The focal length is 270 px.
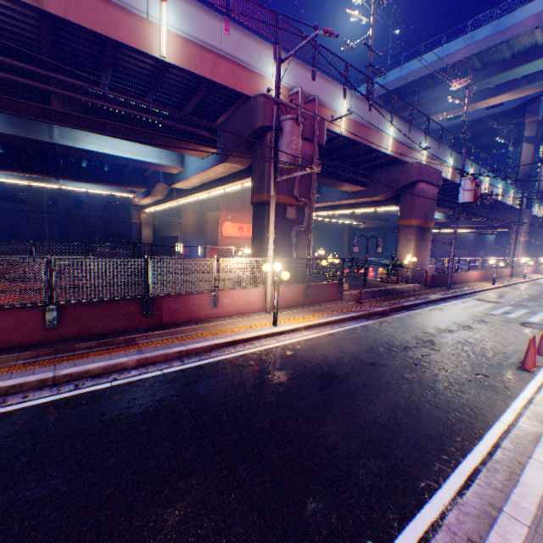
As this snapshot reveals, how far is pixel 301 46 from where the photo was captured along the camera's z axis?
30.3 feet

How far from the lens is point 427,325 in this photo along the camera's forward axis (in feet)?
36.4

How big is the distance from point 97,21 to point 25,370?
1050cm

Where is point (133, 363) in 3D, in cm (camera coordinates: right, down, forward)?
(-326, 217, 641)

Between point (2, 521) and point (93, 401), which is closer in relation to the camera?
point (2, 521)

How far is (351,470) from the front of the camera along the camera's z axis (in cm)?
377

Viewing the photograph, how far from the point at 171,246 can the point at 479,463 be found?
18851mm

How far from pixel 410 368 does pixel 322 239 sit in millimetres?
70271

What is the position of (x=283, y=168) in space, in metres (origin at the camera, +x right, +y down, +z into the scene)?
(0.46, -3.84, 10.11)

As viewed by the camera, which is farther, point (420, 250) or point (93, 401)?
point (420, 250)

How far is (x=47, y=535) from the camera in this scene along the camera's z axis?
9.17 ft

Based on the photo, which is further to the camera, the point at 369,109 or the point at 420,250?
the point at 420,250

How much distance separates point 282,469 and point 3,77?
15.0 m

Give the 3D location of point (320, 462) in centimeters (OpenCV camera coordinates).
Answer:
(70, 274, 388)

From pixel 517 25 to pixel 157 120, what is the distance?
37.4m

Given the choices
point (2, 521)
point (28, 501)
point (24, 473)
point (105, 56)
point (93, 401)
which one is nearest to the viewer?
point (2, 521)

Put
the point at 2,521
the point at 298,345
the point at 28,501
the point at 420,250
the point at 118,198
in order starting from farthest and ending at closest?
the point at 118,198
the point at 420,250
the point at 298,345
the point at 28,501
the point at 2,521

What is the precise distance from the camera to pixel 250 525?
298 cm

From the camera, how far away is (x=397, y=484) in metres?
3.59

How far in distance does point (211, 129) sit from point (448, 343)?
14813 millimetres

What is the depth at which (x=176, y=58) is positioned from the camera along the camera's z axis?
1017cm

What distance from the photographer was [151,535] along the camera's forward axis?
2838 mm

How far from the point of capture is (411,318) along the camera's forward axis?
12.1 m
